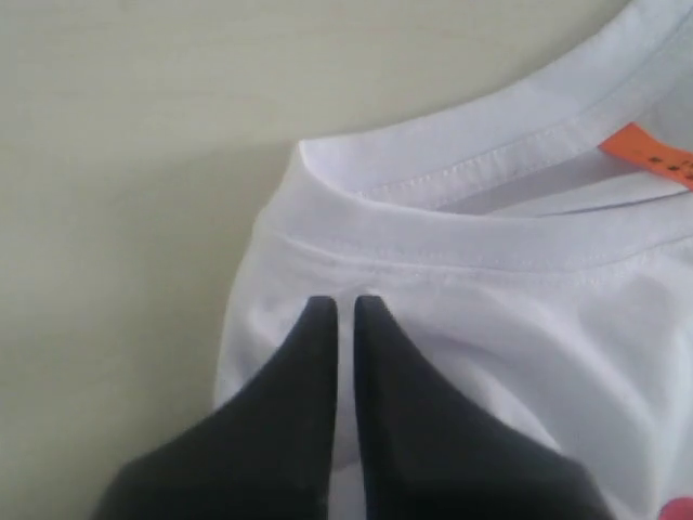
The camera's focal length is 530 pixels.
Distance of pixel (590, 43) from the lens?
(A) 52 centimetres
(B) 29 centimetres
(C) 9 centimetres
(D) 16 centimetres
D
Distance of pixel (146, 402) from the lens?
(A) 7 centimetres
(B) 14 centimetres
B
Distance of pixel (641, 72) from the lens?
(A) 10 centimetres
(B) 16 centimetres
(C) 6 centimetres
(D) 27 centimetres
B
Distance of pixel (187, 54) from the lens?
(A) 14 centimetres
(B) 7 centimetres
A
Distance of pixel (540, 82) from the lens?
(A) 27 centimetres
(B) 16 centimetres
B
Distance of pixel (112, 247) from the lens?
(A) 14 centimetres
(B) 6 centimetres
A
